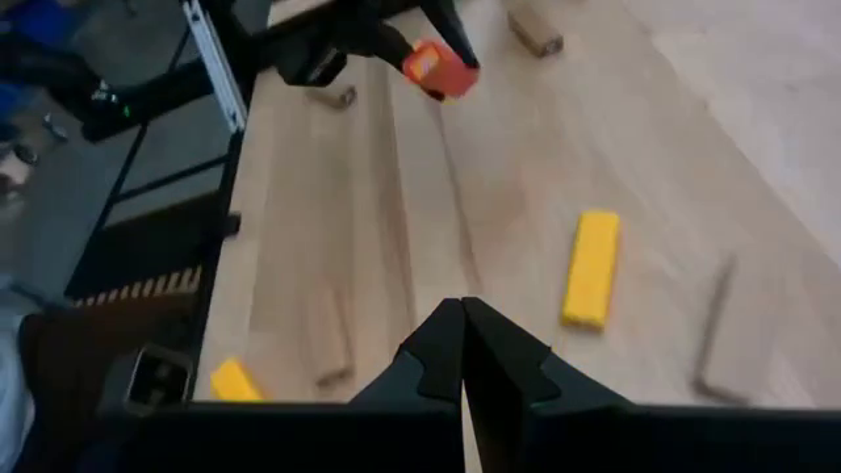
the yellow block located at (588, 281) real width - 0.023 metres
